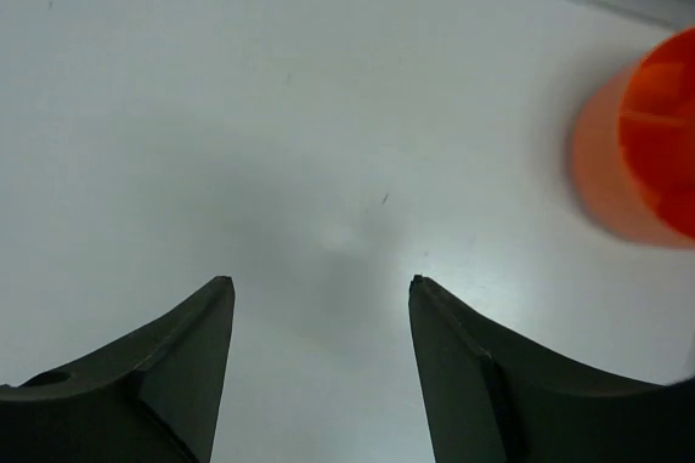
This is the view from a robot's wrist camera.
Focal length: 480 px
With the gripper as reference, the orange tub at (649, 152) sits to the right.
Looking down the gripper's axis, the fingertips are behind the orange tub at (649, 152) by 6.7 in.
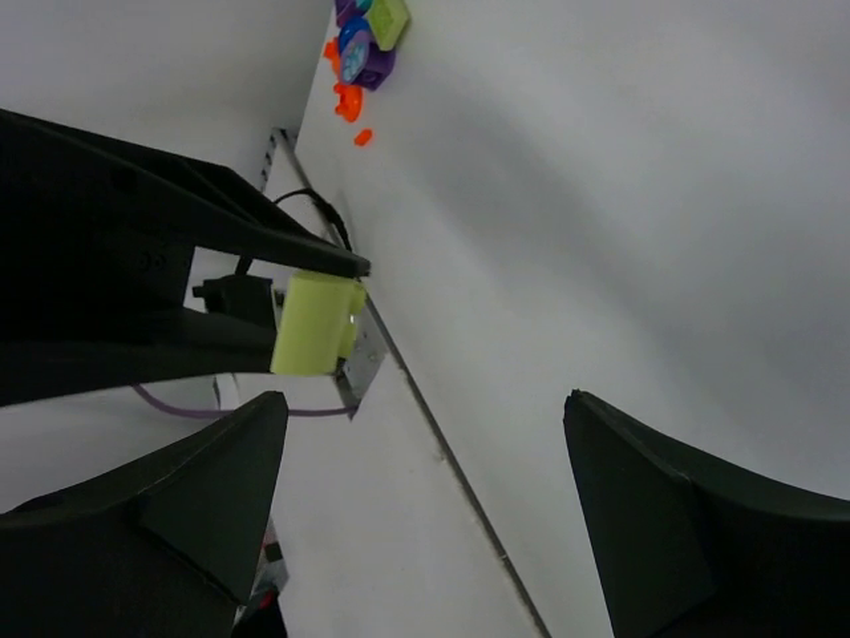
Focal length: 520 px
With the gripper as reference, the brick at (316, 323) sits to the left.
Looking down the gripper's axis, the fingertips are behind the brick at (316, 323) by 1.1 in.
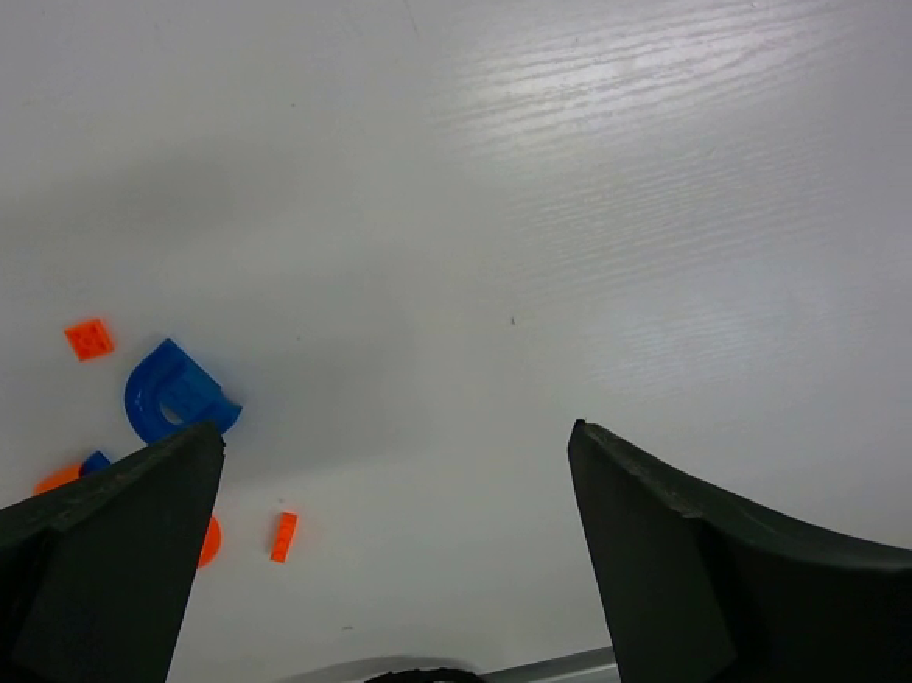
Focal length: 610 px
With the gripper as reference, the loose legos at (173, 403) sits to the left.
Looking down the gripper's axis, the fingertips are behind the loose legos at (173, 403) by 3.2 in.
